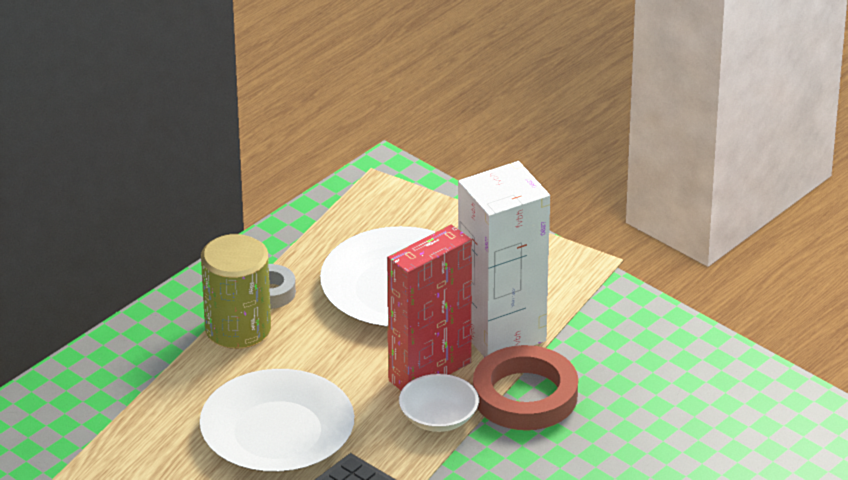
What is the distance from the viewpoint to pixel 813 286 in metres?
5.008

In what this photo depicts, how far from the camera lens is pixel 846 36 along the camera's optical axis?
5.527m

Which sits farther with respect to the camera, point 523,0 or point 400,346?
point 523,0

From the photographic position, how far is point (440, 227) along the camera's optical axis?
386.0cm

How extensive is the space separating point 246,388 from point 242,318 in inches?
3.42

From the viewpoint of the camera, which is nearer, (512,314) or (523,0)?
(512,314)

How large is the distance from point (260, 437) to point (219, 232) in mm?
757

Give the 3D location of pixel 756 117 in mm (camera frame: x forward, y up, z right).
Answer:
(4956, 183, 496)

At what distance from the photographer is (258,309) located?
3.662m

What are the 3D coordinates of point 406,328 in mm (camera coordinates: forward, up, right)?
(3565, -95, -19)

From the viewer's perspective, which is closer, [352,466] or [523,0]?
[352,466]

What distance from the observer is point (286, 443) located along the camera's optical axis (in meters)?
3.559

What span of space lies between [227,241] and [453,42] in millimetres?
1903

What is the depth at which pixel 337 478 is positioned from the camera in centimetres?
349.5

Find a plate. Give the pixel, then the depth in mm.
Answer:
(277, 419), 3589 mm

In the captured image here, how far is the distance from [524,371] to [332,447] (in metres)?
0.252

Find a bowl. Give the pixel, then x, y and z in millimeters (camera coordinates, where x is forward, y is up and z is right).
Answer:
[438,402], at (3610, -177, 16)

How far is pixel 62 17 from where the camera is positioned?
3.872 m

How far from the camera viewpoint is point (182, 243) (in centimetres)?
423.5
